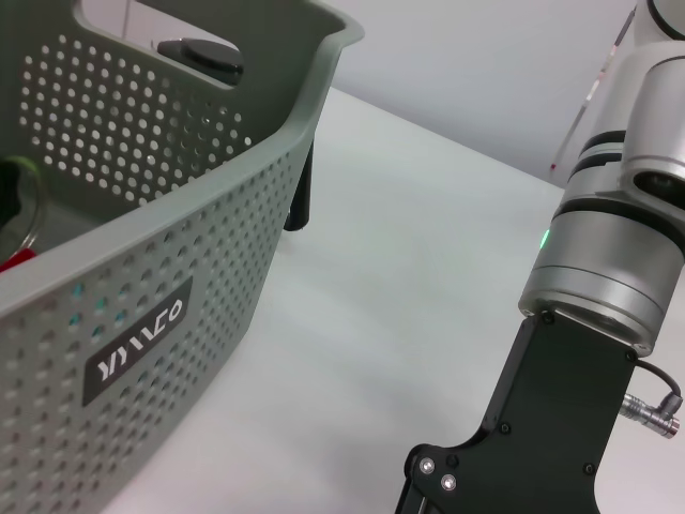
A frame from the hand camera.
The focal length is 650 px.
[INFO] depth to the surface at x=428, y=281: 20.6 in
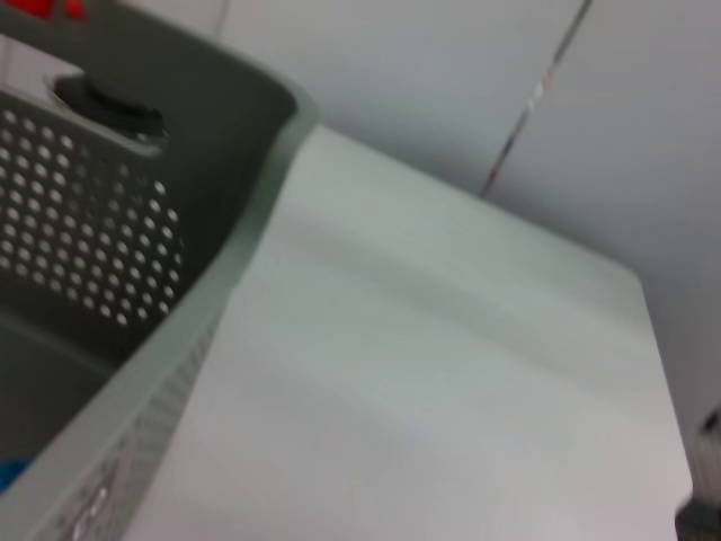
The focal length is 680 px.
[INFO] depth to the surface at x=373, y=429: 16.5 in
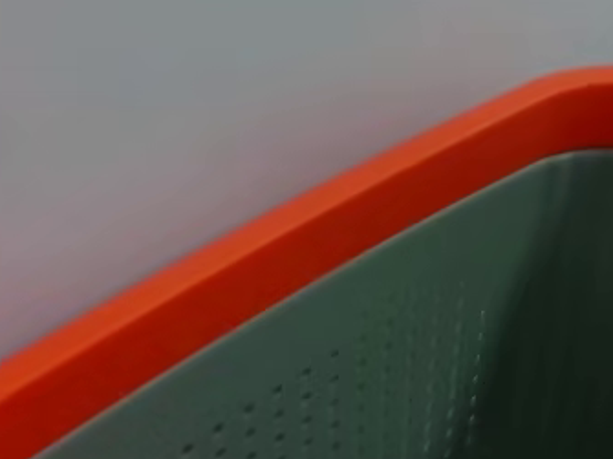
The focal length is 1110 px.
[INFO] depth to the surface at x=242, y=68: 10.4 in
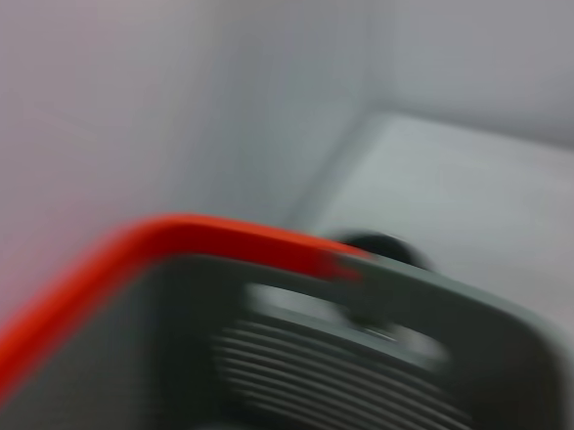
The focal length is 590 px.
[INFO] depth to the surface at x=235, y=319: 15.4 in
